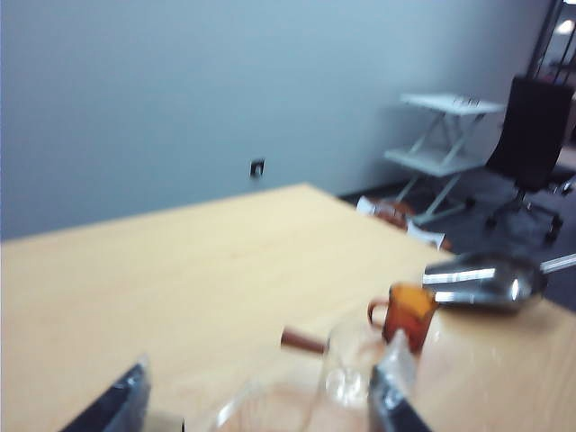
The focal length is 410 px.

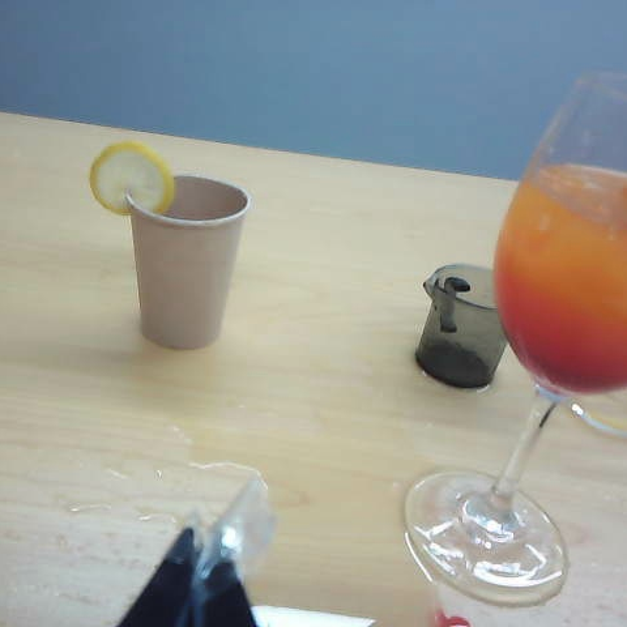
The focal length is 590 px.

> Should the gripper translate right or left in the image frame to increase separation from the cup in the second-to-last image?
left
